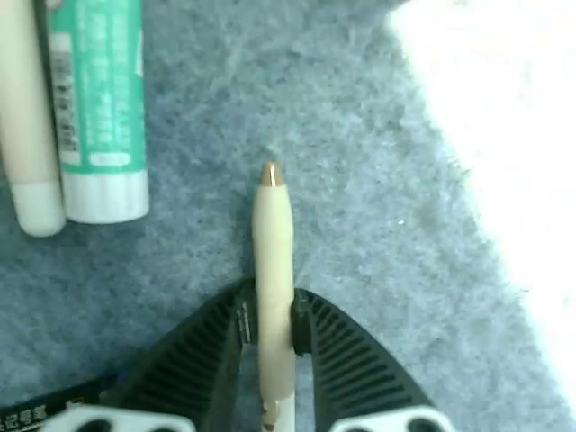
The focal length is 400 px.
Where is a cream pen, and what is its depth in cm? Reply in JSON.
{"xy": [272, 244], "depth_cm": 10.4}
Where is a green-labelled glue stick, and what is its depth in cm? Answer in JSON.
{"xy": [100, 100], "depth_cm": 8.9}
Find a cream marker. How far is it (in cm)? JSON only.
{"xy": [27, 118], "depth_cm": 9.8}
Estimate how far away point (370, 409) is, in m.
0.079
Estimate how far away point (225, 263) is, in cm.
12.0
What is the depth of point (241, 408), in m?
0.136
